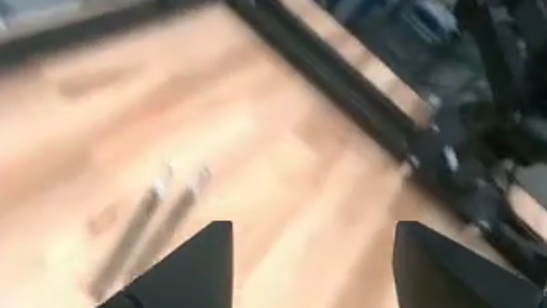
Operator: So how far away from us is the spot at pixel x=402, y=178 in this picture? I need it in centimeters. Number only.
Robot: 64.9
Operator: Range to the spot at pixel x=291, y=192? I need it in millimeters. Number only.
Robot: 531
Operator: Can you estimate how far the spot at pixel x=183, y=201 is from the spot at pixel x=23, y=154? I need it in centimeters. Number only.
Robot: 12.6
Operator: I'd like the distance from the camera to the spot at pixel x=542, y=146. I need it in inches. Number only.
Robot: 23.1
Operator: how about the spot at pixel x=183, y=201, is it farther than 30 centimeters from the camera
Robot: yes
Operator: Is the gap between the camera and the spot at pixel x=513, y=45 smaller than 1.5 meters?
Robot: yes
